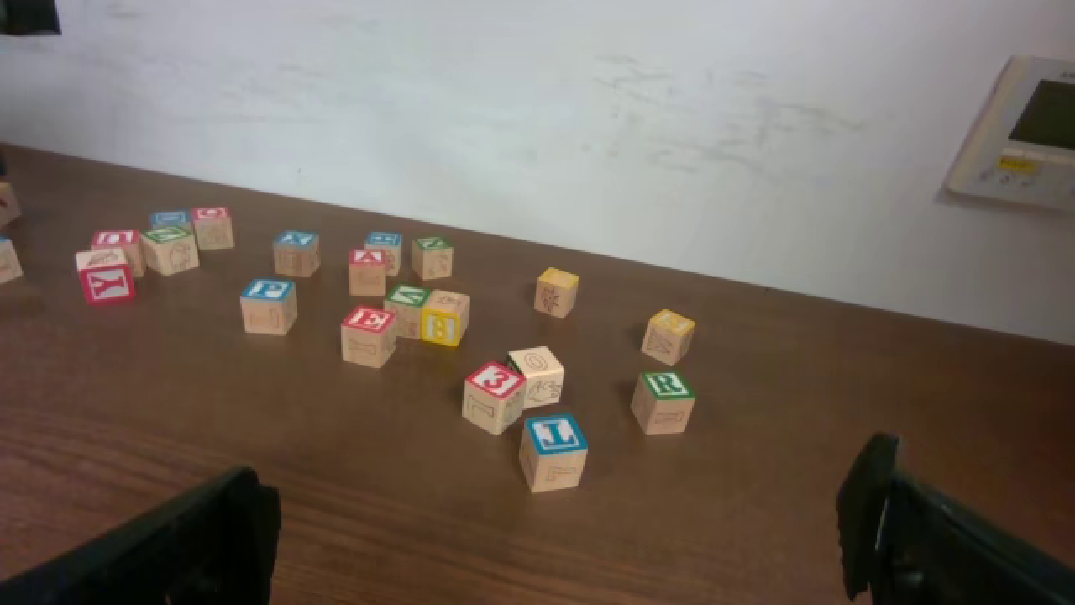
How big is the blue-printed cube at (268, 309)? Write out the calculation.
Physical size ~ 4.1 cm
Opposite edges: (268, 279), (268, 333)
Apparent size = 333 - 279 = 54 px
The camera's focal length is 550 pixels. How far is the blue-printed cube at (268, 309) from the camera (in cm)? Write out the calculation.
Distance = focal length * physical size / apparent size = 550 * 4.1 / 54 = 41.8 cm
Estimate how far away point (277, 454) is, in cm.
31.3
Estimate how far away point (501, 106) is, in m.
0.568
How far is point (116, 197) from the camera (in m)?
0.583
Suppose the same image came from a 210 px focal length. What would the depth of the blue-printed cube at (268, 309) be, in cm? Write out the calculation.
Distance = focal length * physical size / apparent size = 210 * 4.1 / 54 = 15.9 cm
